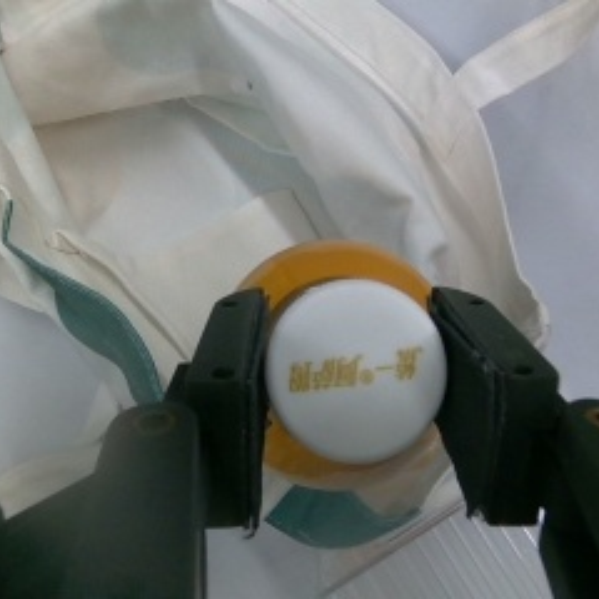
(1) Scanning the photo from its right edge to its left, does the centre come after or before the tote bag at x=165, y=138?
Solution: Before
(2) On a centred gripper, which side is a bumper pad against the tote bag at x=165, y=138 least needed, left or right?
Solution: Right
